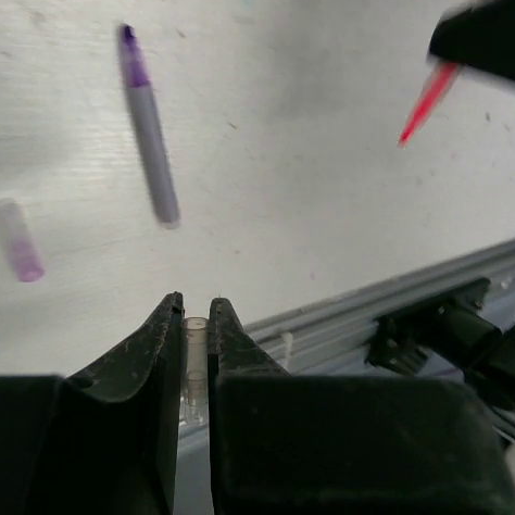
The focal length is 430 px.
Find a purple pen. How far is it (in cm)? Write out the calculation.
Location: (139, 90)
Edge pixels: (124, 25), (169, 226)
Span in pixels = sqrt((169 - 124)**2 + (226 - 25)**2) = 206 px
Physical span ~ 10.6 cm
Distance from the camera = focal length * physical span / span in pixels = 430 * 10.6 / 206 = 22.1 cm
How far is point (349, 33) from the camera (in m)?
0.257
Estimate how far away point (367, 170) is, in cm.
32.5
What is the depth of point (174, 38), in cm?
20.6
